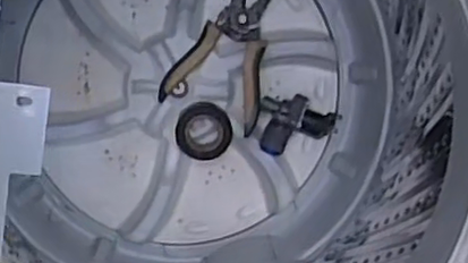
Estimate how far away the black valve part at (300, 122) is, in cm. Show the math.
Edges: (266, 125), (335, 124)
True size: about 6.9 cm
Size in pixels = sqrt((335 - 266)^2 + (125 - 124)^2) = 69 px
Focal length: about 750 px
Depth = focal length * true size / size in pixels = 750 * 6.9 / 69 = 75.0 cm
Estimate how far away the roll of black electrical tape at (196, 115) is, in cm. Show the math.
Edges: (203, 101), (203, 160)
True size: about 6.0 cm
Size in pixels = 160 - 101 = 59 px
Depth = focal length * true size / size in pixels = 750 * 6.0 / 59 = 76.3 cm
